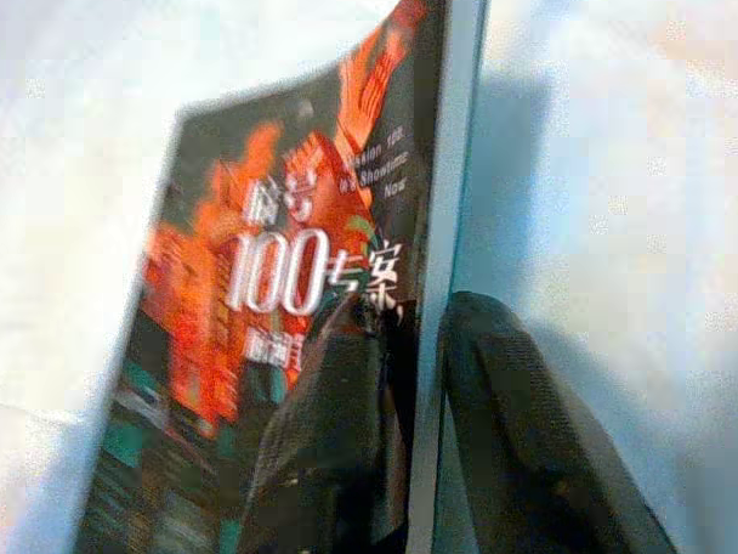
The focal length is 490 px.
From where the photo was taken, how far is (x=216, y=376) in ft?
0.503

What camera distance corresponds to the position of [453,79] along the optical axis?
0.322 ft

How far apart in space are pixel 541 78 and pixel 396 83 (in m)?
0.040

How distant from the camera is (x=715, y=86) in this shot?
0.348ft

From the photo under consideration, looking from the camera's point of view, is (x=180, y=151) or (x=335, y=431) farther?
(x=180, y=151)

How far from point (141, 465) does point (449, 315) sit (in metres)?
0.133

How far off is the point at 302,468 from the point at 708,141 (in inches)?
4.09

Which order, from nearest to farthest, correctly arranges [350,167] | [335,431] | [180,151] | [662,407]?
1. [335,431]
2. [662,407]
3. [350,167]
4. [180,151]

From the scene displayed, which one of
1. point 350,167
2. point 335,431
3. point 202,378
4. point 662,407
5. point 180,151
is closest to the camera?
point 335,431

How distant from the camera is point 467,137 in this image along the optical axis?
3.95 inches

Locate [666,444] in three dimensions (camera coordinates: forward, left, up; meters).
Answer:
(0.091, -0.055, -0.031)

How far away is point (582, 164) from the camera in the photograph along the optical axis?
114 mm

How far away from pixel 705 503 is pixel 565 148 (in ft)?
0.253

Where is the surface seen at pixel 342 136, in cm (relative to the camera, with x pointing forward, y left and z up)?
(13.6, 0.7, 3.8)

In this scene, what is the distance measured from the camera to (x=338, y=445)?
62mm

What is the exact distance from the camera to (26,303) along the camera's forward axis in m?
0.250

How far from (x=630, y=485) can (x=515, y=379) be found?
0.019 metres

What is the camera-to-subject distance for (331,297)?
124 mm

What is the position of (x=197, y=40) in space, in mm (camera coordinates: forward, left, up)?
(252, 87, 120)

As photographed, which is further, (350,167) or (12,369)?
(12,369)

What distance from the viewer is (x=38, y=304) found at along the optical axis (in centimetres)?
24.2

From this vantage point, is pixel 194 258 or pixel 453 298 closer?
pixel 453 298

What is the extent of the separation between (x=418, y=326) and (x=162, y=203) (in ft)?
0.493
